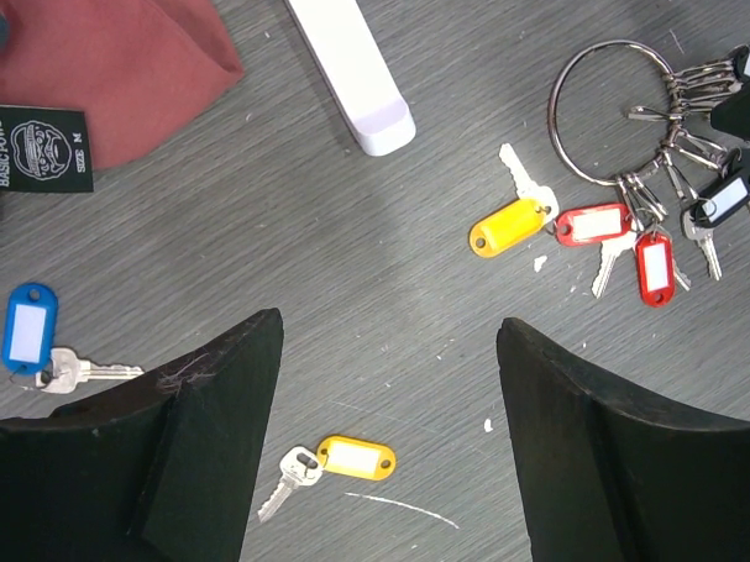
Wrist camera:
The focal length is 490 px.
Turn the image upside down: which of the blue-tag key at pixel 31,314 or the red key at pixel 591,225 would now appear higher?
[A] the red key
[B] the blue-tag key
B
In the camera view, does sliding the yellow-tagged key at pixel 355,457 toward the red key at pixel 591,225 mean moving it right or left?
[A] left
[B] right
B
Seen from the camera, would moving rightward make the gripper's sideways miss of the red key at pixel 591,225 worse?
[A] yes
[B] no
B
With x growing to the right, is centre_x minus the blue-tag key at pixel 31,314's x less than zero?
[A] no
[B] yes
A
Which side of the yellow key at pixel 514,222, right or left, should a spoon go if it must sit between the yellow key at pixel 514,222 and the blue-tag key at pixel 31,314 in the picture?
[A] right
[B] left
B
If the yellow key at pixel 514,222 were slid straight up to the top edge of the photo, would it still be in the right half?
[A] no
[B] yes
B
